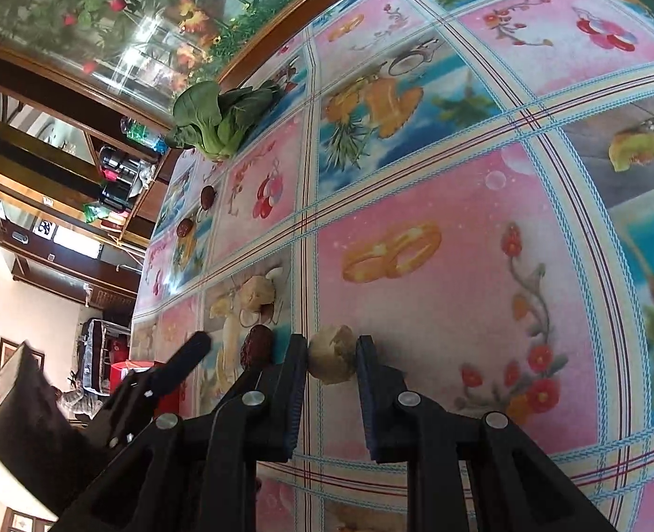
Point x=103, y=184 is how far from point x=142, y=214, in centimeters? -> 61.0cm
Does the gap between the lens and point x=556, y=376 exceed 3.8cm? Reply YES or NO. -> YES
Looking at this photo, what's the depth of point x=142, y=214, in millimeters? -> 1509mm
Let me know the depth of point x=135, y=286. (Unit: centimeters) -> 320.9cm
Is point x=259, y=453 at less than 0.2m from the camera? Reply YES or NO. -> YES
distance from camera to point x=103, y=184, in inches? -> 63.9in
